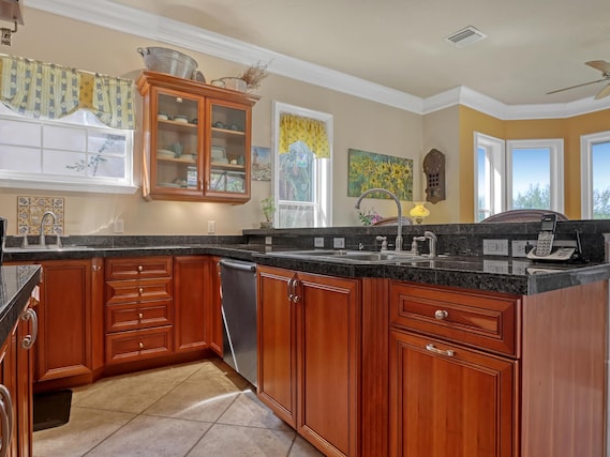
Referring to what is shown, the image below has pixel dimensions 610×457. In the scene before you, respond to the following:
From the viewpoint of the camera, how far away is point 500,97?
5306 mm

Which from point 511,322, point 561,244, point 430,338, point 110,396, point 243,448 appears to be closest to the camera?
point 511,322

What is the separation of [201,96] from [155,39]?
70 centimetres

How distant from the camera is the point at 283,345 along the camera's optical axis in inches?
73.2

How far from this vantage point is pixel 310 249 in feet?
9.21

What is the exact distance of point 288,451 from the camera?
5.88 ft

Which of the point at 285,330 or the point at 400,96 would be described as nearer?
the point at 285,330

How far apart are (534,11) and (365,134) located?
6.74 feet

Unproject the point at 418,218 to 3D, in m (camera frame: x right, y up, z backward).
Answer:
(1.47, 0.13, -4.99)

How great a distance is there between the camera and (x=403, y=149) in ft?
17.0

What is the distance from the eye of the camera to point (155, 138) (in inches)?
122

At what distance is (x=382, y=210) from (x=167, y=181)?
2.77 m

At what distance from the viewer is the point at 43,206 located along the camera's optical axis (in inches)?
113

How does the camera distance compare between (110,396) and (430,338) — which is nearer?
(430,338)

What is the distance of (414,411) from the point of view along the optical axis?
131 cm

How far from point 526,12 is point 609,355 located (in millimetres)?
3103

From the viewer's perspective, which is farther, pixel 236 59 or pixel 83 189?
pixel 236 59

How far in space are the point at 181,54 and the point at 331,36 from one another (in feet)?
4.59

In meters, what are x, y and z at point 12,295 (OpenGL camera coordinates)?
(-0.62, -0.14, -0.84)

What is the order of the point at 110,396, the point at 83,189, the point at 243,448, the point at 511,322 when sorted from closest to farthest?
the point at 511,322, the point at 243,448, the point at 110,396, the point at 83,189

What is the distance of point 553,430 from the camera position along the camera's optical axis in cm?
114

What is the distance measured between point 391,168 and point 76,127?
3523mm

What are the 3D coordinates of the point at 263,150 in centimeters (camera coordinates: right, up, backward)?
(-42, 79, -392)
